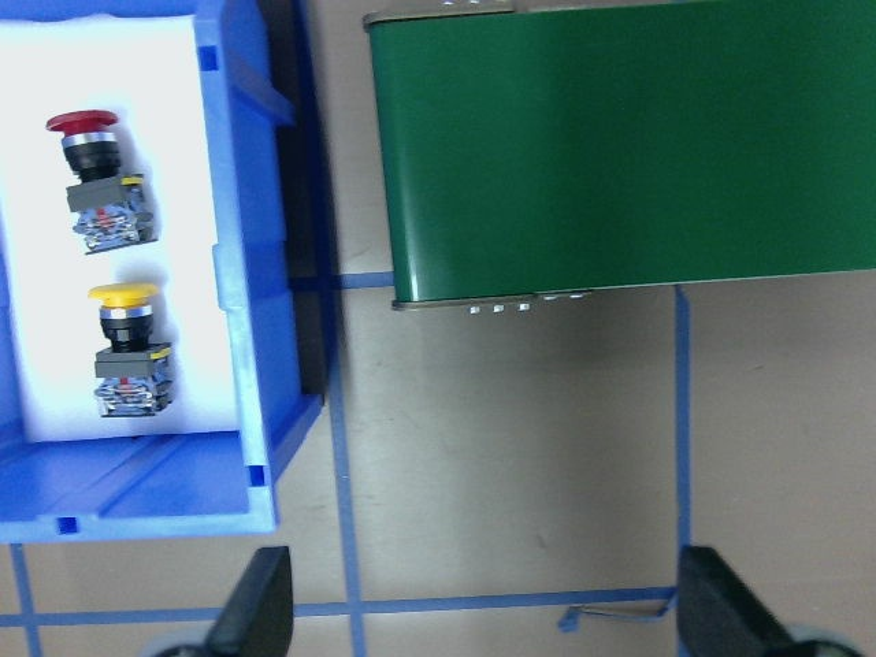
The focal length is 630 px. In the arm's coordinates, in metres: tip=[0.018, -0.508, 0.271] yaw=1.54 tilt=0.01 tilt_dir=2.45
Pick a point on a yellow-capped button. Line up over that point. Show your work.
Yellow-capped button: at (119, 294)
Spot straight below the gripper: (460, 371)
Gap right in the picture: about -0.197 m
Gap up in the picture: about 0.060 m
Picture right, in the arm's axes = (cos(yaw), sin(yaw)) = (cos(1.54), sin(1.54)) = (0.031, 1.000)
Picture up, in the arm's axes = (-sin(yaw), cos(yaw)) = (-1.000, 0.031)
Move = gap right * picture right + gap up * picture up = -0.197 * (0.031, 1.000) + 0.060 * (-1.000, 0.031) = (-0.066, -0.195) m
Goal = tip + move = (0.018, -0.508) + (-0.066, -0.195) = (-0.048, -0.703) m
Length of the move = sqrt((-0.066)^2 + (-0.195)^2) = 0.206 m
Lined up before the move (within 0.02 m)? 0.206 >= 0.02, so no
